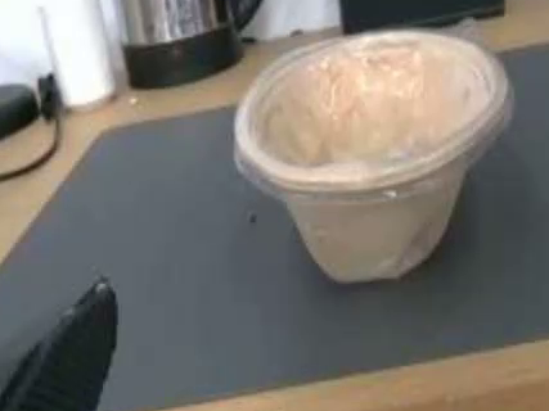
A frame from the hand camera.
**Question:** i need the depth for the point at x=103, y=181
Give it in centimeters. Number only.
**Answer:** 54.3

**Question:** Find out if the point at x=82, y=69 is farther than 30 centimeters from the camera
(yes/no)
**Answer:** yes

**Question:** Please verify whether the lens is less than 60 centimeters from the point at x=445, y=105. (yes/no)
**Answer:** yes

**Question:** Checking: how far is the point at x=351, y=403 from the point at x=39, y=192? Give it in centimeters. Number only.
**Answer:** 39.1

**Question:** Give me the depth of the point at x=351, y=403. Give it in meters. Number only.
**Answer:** 0.259

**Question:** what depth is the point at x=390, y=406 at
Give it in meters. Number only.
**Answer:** 0.254

